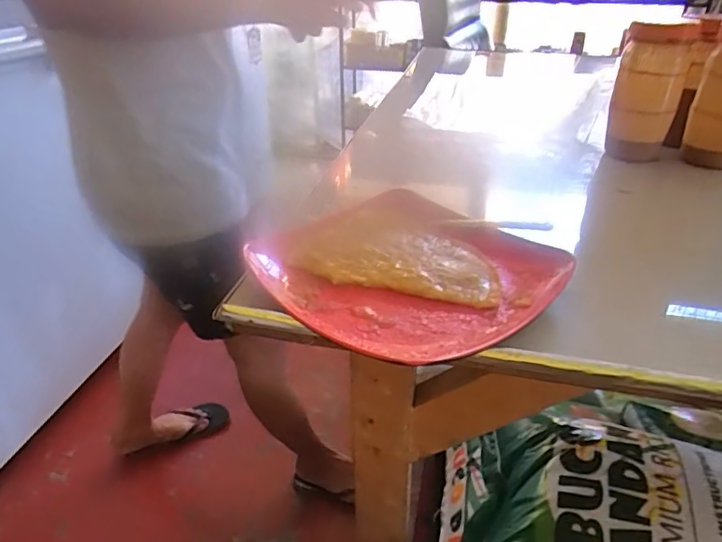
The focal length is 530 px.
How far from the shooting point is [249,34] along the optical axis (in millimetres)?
2050

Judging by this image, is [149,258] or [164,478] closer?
[149,258]

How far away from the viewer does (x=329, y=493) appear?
1156mm

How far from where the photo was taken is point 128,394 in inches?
48.79

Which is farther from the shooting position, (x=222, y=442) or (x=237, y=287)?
(x=222, y=442)

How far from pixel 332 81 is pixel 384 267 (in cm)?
227.4

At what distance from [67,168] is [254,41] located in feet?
3.82

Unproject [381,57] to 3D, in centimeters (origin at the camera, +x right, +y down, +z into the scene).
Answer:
(8.2, -86.5, 215.5)

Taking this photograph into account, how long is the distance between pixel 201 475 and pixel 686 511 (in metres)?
1.00

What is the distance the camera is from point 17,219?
116.3 centimetres

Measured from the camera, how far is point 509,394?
1.658ft

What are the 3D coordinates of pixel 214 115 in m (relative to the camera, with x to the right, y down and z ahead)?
(-0.202, -0.215, 0.732)

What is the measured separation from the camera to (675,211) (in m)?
0.71

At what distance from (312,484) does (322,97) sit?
6.469 ft

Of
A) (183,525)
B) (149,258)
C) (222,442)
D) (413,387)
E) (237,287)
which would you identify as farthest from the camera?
(222,442)

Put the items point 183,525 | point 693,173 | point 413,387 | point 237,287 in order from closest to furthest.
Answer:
point 237,287 < point 413,387 < point 693,173 < point 183,525

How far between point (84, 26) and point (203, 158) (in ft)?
0.69

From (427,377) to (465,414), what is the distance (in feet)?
0.18

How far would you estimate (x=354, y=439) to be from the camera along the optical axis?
1.917ft

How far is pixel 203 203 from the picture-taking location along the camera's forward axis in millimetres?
758

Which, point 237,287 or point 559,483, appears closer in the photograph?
point 237,287

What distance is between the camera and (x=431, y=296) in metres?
0.39

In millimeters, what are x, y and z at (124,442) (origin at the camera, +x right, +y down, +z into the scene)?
(-556, 403, 1239)
